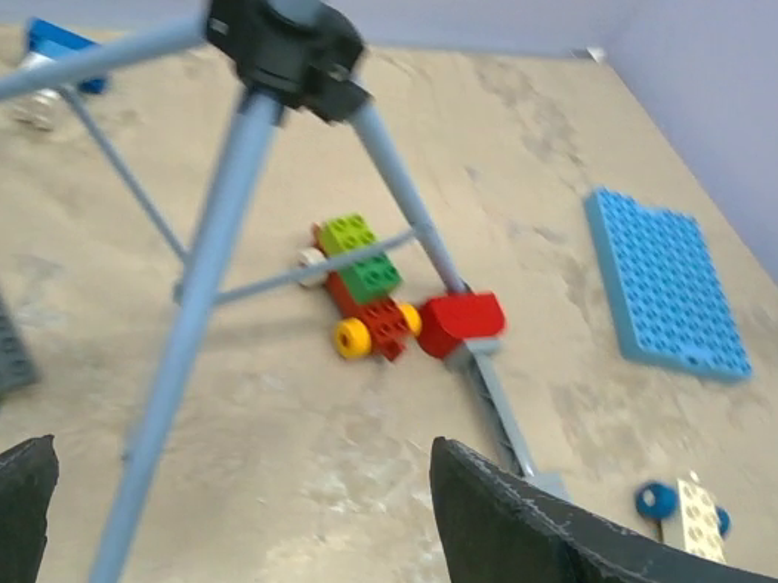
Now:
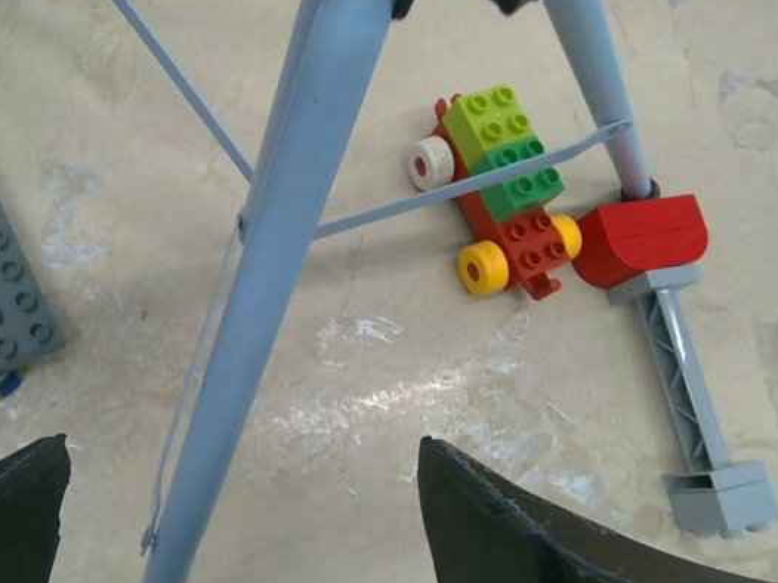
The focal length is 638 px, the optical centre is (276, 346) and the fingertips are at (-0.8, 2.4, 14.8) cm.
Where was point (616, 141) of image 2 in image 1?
[431, 249]
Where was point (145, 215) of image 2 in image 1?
[98, 295]
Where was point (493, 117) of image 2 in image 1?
[350, 233]
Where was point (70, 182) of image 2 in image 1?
[41, 269]
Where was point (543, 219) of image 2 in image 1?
[390, 303]
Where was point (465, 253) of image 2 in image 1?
[337, 328]
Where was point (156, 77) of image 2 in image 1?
[108, 201]
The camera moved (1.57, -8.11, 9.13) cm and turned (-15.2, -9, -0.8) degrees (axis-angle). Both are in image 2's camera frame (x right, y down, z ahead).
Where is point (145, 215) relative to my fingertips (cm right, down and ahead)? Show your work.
In image 1: (98, 295)
Lens distortion: small
With the camera's turn undone = (98, 295) rotated by (15.2, 9, 0.8) degrees = (198, 119)
Shift in y = 119 - 215 = -96 px
Pixels from centre = 119 - 346 = -227 px
Depth = (focal length · move down - pixels from centre · move ahead) / shift = (638 · (-8.11) - (-227) · 9.13) / (-96) = (-5174.18 - (-2072.51)) / (-96) = -3101.67 / (-96) = 32.3 cm
Right of the camera = (x - centre x) · depth / focal length = (145 - 276) · 32.3 / 638 = -6.6 cm
Down from the camera = (y - centre y) · depth / focal length = (215 - 346) · 32.3 / 638 = -6.6 cm
Offset = (right, down, depth) - fingertips = (-6.6, -6.6, 32.3) - (-0.8, 2.4, 14.8) = (-5.8, -9.0, 17.5) cm
Between the fingers? no
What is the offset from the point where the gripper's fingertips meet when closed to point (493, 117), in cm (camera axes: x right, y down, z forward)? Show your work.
In image 1: (350, 233)
Lens distortion: small
With the camera's turn undone = (350, 233) rotated by (15.2, 9, 0.8) degrees = (470, 40)
Shift in y = 40 - 117 = -77 px
Pixels from centre = 40 - 346 = -306 px
Depth = (focal length · move down - pixels from centre · move ahead) / shift = (638 · (-8.11) - (-306) · 9.13) / (-77) = (-5174.18 - (-2793.78)) / (-77) = -2380.4 / (-77) = 30.9 cm
Right of the camera = (x - centre x) · depth / focal length = (493 - 276) · 30.9 / 638 = 10.5 cm
Down from the camera = (y - centre y) · depth / focal length = (117 - 346) · 30.9 / 638 = -11.1 cm
Offset = (right, down, depth) - fingertips = (10.5, -11.1, 30.9) - (-0.8, 2.4, 14.8) = (11.3, -13.5, 16.1) cm
Between the fingers? no
